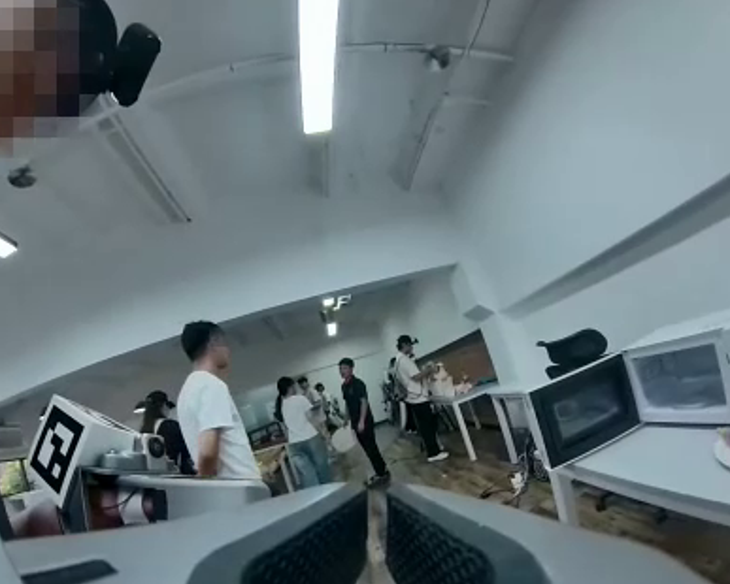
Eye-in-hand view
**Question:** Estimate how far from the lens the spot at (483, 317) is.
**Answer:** 3157 mm

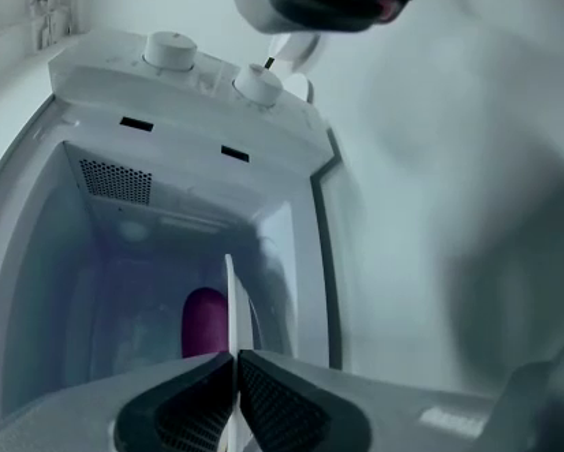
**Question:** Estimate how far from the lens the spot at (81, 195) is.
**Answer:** 120 mm

